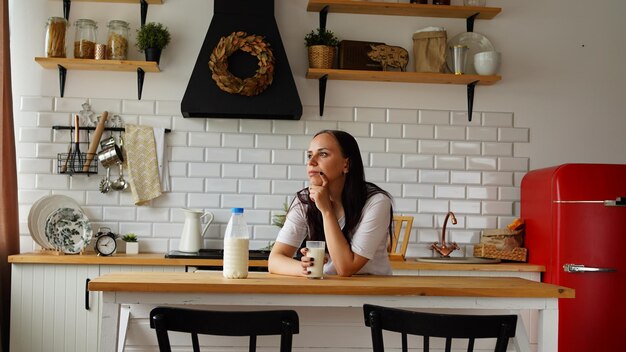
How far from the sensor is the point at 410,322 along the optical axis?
2.28 meters

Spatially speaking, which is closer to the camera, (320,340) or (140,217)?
(320,340)

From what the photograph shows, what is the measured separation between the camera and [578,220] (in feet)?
14.7

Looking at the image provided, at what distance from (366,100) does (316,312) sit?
2695 mm

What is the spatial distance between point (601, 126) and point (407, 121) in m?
1.34

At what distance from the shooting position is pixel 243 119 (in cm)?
504

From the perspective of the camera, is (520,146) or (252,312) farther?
(520,146)

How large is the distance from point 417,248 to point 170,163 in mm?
1683

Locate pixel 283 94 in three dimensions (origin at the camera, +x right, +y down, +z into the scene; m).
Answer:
(-0.18, -0.50, 4.81)

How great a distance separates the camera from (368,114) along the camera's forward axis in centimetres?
513

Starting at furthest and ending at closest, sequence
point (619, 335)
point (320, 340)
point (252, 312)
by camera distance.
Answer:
point (619, 335), point (320, 340), point (252, 312)

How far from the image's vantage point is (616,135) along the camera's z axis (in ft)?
17.5

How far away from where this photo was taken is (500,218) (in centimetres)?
519

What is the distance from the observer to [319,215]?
312cm

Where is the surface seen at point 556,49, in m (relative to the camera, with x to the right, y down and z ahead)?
(1.65, -0.86, 5.32)

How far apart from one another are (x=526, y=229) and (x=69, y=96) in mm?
3019

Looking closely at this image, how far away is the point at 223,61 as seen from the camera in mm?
4727

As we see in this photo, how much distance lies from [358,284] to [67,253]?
101 inches

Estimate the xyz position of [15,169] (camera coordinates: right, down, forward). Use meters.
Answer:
(-1.82, -0.04, 4.81)

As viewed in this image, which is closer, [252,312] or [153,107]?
[252,312]

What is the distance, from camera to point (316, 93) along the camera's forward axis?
5.11m

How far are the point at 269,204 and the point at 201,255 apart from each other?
683 mm

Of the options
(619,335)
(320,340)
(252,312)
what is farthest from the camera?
(619,335)
